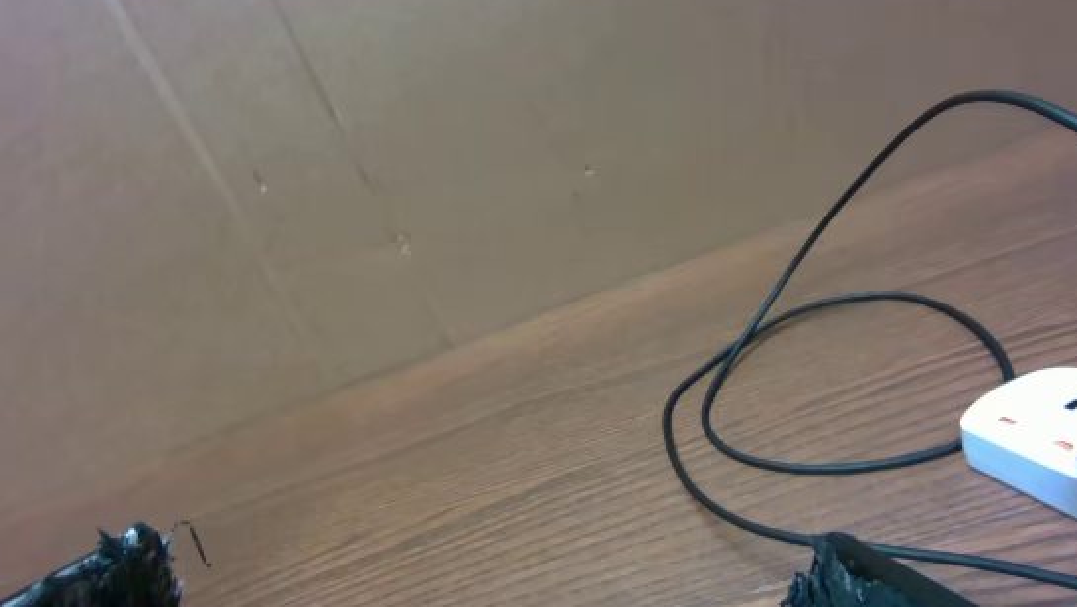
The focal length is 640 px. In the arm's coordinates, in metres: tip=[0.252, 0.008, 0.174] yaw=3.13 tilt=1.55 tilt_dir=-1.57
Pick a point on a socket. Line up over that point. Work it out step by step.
Socket: pixel (1060, 428)
Going straight down, the gripper lands: below the picture
Gap right in the picture ≈ 0.179 m
Gap up in the picture ≈ 0.150 m
Picture right, in the arm's axes = (cos(yaw), sin(yaw)) = (cos(3.13), sin(3.13)) = (-1.000, 0.012)
Picture up, in the arm's axes = (-sin(yaw), cos(yaw)) = (-0.012, -1.000)
Move = gap right · picture right + gap up · picture up = 0.179 · (-1.000, 0.012) + 0.150 · (-0.012, -1.000) = (-0.181, -0.148) m
Target = tip + move = (0.252, 0.008) + (-0.181, -0.148) = (0.071, -0.140) m
Distance to move = √((-0.181)² + (-0.148)²) = 0.234 m
Lined up before moving (within 0.02 m)? 0.234 ≥ 0.02, so no
